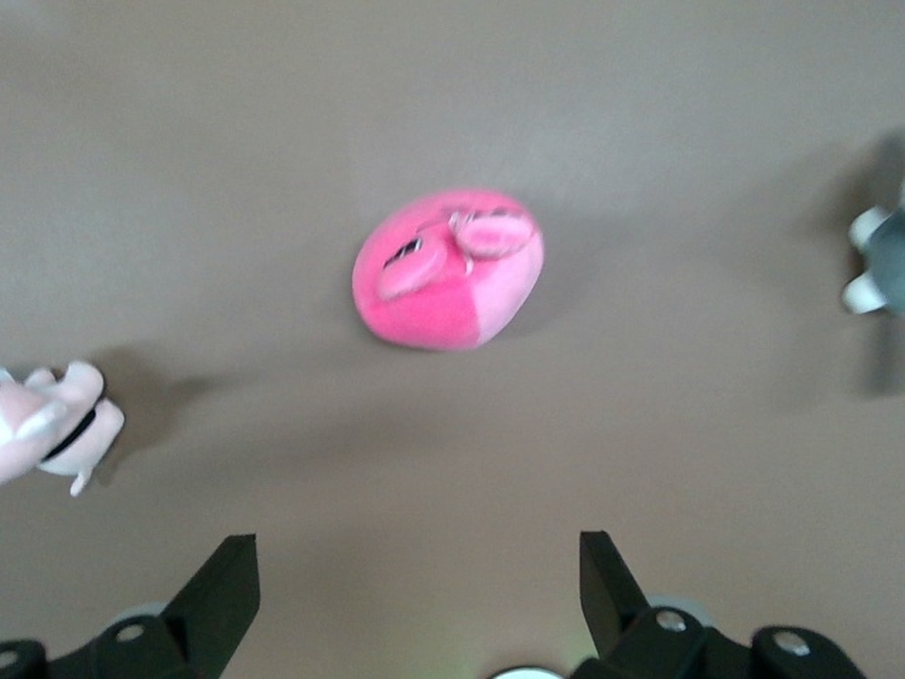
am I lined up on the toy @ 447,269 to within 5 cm nope
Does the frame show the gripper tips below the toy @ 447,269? yep
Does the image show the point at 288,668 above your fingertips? nope
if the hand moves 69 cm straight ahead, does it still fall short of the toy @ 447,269 nope
